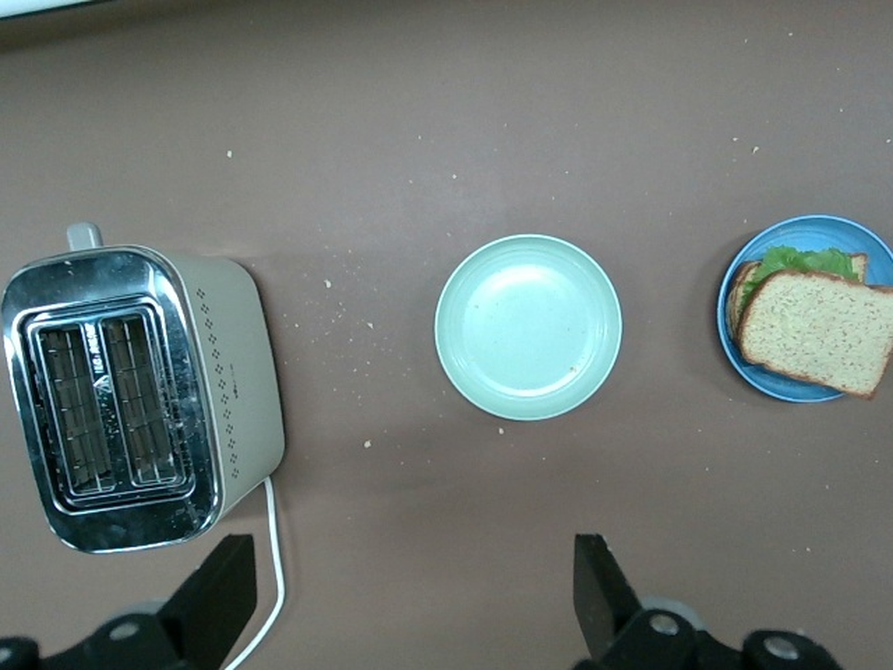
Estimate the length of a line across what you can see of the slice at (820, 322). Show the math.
Physical size ≈ 10.7 cm
Edge pixels: (803, 380), (834, 276)
Size in the image = √((834 - 803)² + (380 - 276)²) = 109 px
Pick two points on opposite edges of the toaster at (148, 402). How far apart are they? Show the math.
Physical size ≈ 24.3 cm
Edge pixels: (117, 246), (176, 541)
Size in the image = √((176 - 117)² + (541 - 246)²) = 301 px
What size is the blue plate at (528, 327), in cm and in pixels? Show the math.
Physical size ≈ 20.1 cm
Edge pixels: (434, 327), (621, 327)
Size in the image = 621 - 434 = 187 px
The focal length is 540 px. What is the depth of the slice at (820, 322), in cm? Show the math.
Depth = focal length × physical size / size in the image = 540 × 10.7 / 109 = 53.0 cm
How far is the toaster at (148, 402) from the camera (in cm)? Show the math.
Depth = focal length × physical size / size in the image = 540 × 24.3 / 301 = 43.6 cm
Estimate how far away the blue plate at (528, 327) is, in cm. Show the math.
Depth = focal length × physical size / size in the image = 540 × 20.1 / 187 = 58.0 cm
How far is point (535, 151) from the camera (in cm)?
58.6
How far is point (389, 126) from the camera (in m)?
0.59
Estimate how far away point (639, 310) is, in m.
0.60
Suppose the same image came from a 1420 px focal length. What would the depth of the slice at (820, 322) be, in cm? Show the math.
Depth = focal length × physical size / size in the image = 1420 × 10.7 / 109 = 139.4 cm
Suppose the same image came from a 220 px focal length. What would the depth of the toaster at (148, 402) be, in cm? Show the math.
Depth = focal length × physical size / size in the image = 220 × 24.3 / 301 = 17.8 cm
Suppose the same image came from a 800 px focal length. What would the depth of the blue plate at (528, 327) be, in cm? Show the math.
Depth = focal length × physical size / size in the image = 800 × 20.1 / 187 = 86.0 cm
